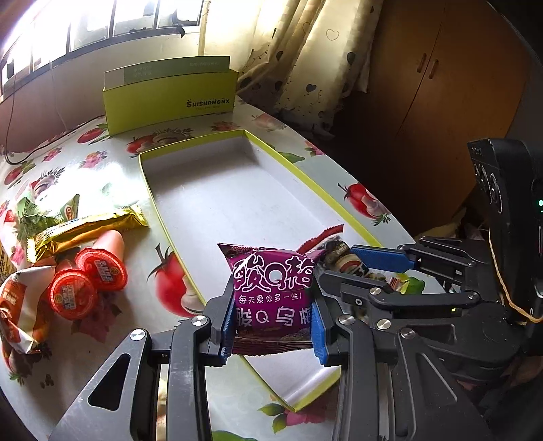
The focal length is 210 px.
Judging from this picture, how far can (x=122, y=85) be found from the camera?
0.228 m

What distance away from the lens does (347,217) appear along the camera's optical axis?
20.1 centimetres

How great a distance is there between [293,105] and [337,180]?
2.112 feet

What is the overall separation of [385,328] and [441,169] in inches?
34.32

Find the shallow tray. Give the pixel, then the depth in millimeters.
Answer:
(217,204), 217 millimeters

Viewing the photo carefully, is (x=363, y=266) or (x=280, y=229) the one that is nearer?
(x=363, y=266)

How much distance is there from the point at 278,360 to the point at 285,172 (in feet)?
0.657

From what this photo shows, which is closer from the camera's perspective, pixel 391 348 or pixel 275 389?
pixel 391 348

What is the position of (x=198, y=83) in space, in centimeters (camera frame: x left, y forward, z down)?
(13.9, 31.5, -27.8)

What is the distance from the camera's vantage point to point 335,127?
919 mm

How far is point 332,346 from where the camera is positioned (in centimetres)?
6.9

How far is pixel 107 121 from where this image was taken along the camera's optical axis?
26.0cm

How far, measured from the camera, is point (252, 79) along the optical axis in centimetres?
54.2

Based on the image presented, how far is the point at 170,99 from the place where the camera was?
0.309m

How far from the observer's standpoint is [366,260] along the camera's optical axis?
0.533ft

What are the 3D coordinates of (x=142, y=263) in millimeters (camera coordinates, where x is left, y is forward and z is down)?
(114, 158, 31)

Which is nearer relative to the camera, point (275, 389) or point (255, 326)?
point (255, 326)

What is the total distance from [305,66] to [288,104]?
0.613ft
